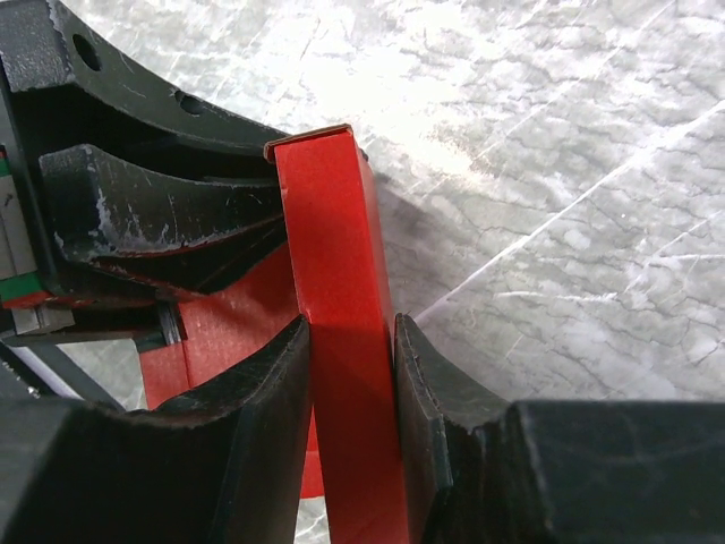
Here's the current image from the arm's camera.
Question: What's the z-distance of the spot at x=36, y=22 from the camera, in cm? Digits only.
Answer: 8.7

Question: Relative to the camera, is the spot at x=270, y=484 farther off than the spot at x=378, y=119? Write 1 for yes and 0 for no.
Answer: 0

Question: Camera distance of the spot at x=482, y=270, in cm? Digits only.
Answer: 19.1

